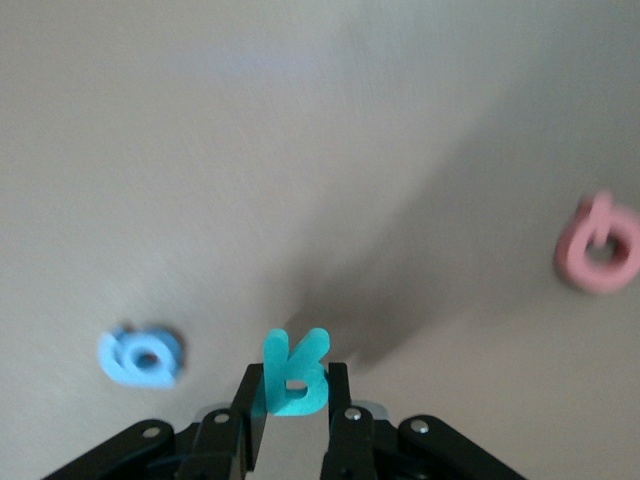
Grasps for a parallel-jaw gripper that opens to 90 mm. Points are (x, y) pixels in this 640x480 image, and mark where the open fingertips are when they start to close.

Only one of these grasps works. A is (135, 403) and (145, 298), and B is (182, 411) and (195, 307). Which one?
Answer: A

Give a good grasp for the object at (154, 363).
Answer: [[143, 305], [146, 397]]

